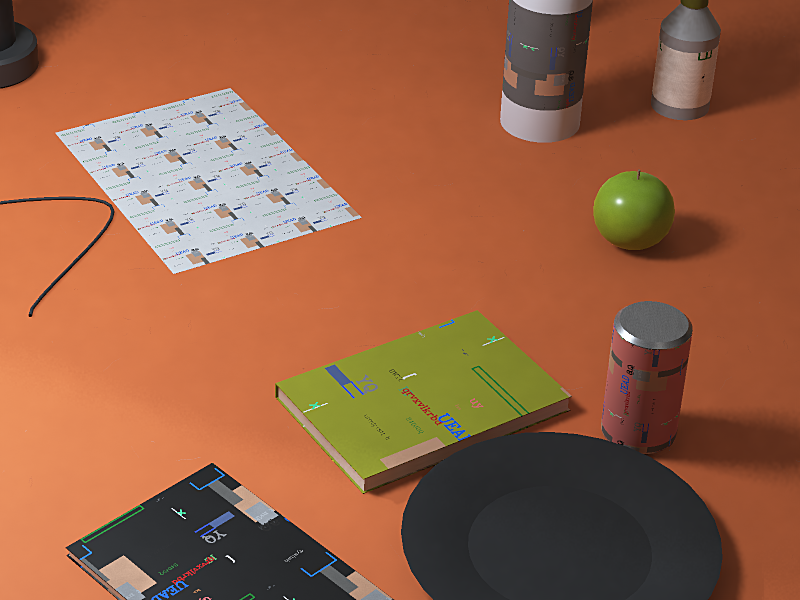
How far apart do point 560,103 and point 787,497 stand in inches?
23.26

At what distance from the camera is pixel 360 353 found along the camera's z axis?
5.583 ft

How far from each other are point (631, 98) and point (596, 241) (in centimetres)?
29.7

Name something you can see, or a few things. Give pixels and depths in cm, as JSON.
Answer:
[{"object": "plate", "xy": [558, 524], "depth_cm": 154.7}, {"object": "book", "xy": [420, 399], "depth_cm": 165.1}]

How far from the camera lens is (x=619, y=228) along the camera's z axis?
1841mm

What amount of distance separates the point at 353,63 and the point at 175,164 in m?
0.293

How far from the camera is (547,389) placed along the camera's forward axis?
1669 millimetres

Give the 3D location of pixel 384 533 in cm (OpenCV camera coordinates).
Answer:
(-1.3, 19.1, 153.7)

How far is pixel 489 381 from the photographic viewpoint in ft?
5.496

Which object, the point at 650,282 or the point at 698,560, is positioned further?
the point at 650,282

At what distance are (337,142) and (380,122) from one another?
0.210ft

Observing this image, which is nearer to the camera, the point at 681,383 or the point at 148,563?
the point at 148,563

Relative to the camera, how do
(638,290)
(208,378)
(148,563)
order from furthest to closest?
(638,290)
(208,378)
(148,563)

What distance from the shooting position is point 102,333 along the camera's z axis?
1.741 meters

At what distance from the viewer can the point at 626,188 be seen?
1840 millimetres

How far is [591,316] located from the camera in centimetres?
178.8

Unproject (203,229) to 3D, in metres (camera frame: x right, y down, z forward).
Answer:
(-0.197, -0.071, 1.884)

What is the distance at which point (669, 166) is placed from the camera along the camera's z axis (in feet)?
6.598
